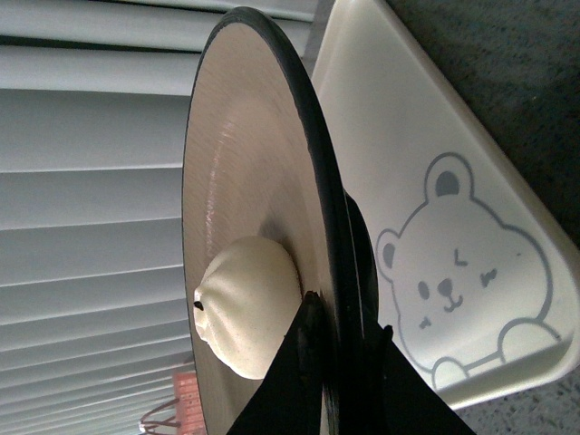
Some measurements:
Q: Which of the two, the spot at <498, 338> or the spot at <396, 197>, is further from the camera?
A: The spot at <396, 197>
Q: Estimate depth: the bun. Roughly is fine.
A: Approximately 13 cm
